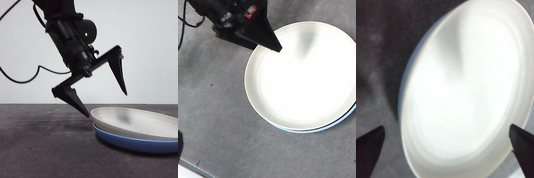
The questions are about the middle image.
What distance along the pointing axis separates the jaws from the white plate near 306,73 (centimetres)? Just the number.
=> 30.3
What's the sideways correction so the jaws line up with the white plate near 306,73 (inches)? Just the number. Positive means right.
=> +2.5
